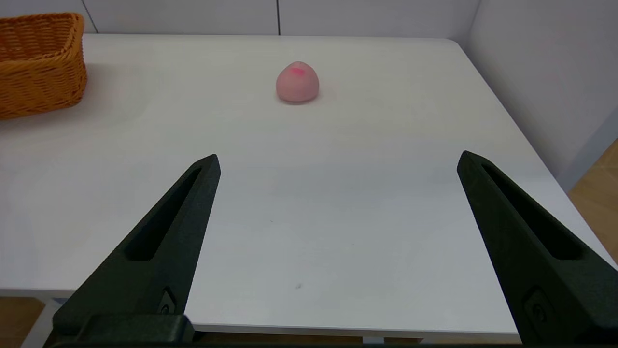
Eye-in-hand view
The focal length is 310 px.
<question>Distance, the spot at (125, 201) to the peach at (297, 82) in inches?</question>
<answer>10.7</answer>
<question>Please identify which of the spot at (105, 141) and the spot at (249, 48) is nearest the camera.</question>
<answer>spot at (105, 141)</answer>
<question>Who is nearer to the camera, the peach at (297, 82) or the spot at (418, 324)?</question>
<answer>spot at (418, 324)</answer>
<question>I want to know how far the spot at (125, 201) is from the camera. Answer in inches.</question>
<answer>13.2</answer>
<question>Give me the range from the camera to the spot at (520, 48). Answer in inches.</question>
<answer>18.6</answer>
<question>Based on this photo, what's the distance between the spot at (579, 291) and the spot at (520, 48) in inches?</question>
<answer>20.9</answer>
